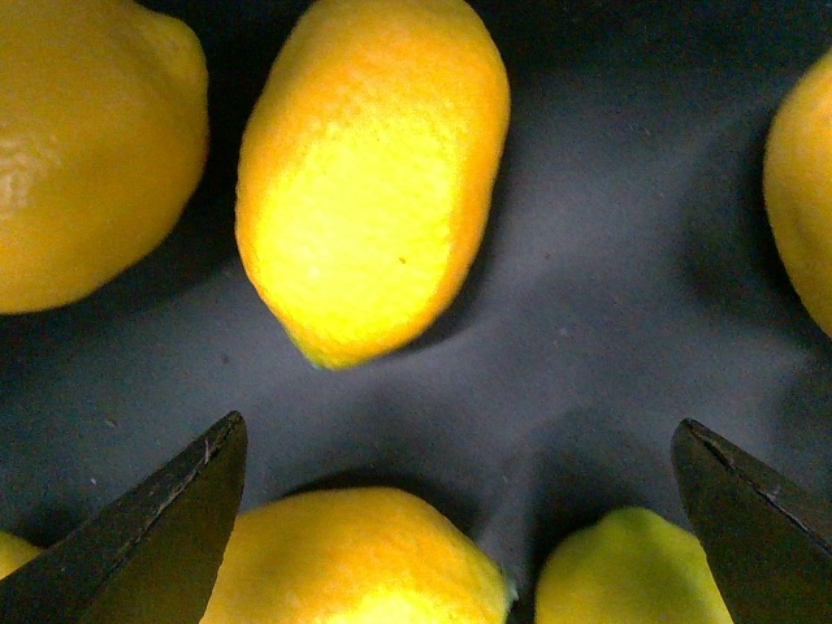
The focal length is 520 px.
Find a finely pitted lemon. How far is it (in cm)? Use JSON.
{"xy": [371, 182], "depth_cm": 9.5}
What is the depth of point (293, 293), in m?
0.102
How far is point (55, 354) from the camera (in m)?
0.158
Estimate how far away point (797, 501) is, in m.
0.075
